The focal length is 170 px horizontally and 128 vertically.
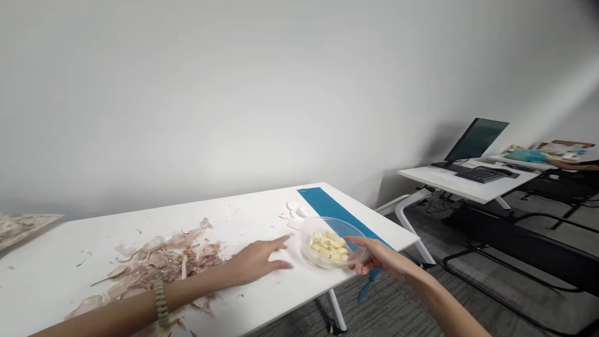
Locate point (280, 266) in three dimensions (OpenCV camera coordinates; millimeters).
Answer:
(-32, 221, 276)

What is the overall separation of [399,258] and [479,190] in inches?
39.49

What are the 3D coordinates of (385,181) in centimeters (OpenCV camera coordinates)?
(63.2, 13.2, 135.8)

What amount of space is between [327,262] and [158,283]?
283 millimetres

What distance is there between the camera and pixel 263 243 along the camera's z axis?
0.287 metres

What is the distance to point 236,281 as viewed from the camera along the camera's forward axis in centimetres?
22.7

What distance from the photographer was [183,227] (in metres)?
0.382

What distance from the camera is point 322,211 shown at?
558mm

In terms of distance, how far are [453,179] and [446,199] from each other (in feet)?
0.574

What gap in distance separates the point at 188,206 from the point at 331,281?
436mm

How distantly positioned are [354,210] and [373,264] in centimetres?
25.8

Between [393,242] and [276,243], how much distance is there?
1.141 feet

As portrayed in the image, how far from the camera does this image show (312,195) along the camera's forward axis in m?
0.644

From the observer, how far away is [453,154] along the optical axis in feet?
4.070

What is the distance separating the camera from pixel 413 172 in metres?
1.192

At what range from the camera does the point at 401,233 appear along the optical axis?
0.514 metres

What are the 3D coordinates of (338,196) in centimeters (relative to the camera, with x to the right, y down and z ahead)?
(14.3, 14.4, 66.1)

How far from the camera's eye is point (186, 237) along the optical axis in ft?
1.101
